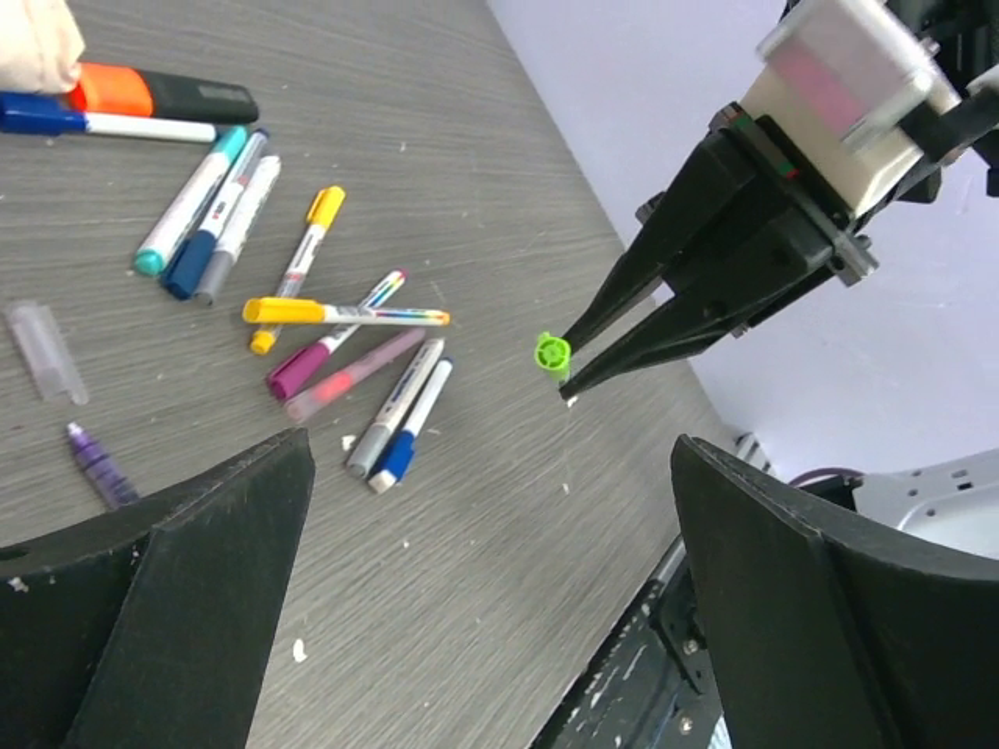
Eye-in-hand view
Does reaching the beige cloth located at (39, 31) mean moving the hand left or right?
=> left
Am I, at my fingertips, closer than 28 cm to the purple pen located at (91, 456)?
=> yes
the pink pen located at (314, 398) less than 11 cm from the end effector fingertips
=> no
need to line the fingers up with the green cap located at (553, 354), which way, left or right?
=> right
What's the camera's distance to the beige cloth located at (39, 31) in cm?
=> 25.9
sideways move needed to align with the blue-capped pen located at (400, 451) in cm? Positive means right.
=> -5.3
How far to go forward till I'm level with the green cap located at (553, 354) in cm?
=> 6.0
